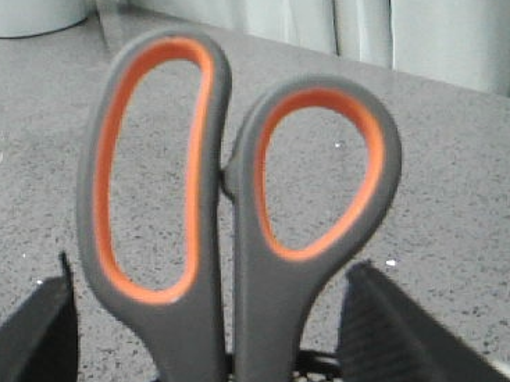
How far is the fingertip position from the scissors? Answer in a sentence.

The gap is 19mm.

